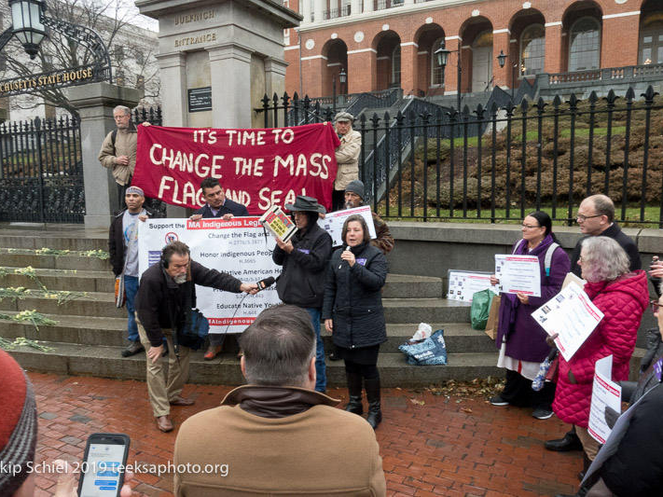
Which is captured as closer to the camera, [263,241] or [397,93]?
[263,241]

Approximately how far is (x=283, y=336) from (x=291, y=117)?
9.18 m

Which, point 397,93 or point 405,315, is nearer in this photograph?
point 405,315

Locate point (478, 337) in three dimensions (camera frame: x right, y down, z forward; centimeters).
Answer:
(177, 107, 596)

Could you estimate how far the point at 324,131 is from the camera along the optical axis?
6.59m

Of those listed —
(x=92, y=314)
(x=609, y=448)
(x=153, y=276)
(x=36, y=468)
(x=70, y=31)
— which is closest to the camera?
(x=36, y=468)

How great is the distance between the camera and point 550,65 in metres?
34.3

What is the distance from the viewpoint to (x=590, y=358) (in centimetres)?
356

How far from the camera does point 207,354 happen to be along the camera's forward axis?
19.1 feet

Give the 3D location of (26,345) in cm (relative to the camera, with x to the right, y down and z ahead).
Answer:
(-396, 126, 643)

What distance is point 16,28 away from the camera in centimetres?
970

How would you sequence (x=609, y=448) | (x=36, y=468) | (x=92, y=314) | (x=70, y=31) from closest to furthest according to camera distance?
(x=36, y=468)
(x=609, y=448)
(x=92, y=314)
(x=70, y=31)

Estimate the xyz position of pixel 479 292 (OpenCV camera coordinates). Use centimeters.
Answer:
(186, 55, 622)

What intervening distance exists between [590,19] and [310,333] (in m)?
41.6

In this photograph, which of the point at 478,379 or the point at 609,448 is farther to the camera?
the point at 478,379

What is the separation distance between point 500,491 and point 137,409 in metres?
3.58

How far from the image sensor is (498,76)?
1466 inches

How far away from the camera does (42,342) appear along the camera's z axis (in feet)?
21.5

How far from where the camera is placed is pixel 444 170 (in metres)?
12.3

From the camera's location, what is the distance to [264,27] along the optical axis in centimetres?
777

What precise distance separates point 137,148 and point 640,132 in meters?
10.7

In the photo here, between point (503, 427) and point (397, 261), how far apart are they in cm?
293

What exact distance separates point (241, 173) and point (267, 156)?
1.43 ft
